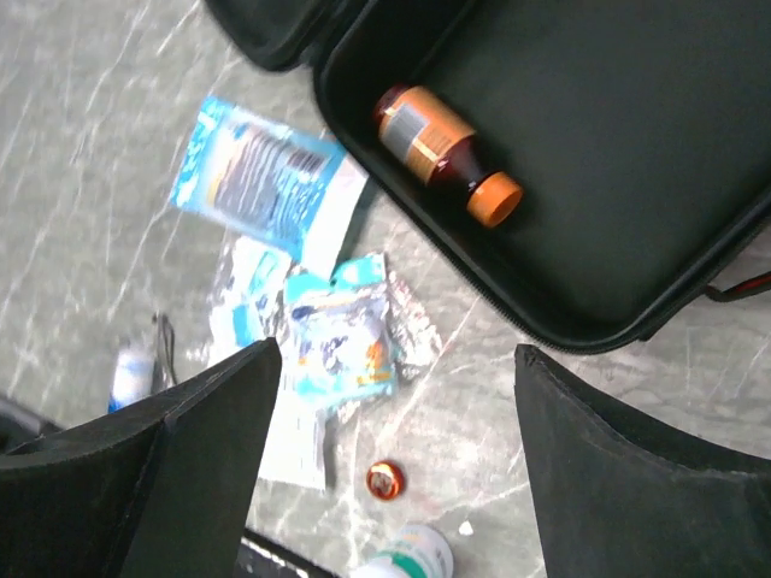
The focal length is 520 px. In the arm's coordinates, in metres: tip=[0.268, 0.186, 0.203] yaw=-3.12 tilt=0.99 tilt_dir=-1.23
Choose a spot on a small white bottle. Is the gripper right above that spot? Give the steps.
Small white bottle: pixel (416, 556)
Going straight down, the gripper lands at: (538, 330)
Error right in the image ≈ -0.068 m
Error up in the image ≈ -0.137 m
Image right, in the arm's axes = (cos(yaw), sin(yaw)) = (cos(-3.12), sin(-3.12)) = (-1.000, -0.022)
Image up, in the arm's axes = (-sin(yaw), cos(yaw)) = (0.022, -1.000)
Move = error right · image right + error up · image up = -0.068 · (-1.000, -0.022) + (-0.137) · (0.022, -1.000) = (0.065, 0.138) m
New position = tip + move = (0.268, 0.186) + (0.065, 0.138) = (0.333, 0.324) m
Distance to move = √(0.065² + 0.138²) = 0.153 m
Lined up (within 0.02 m)? 0.153 ≥ 0.02, so no
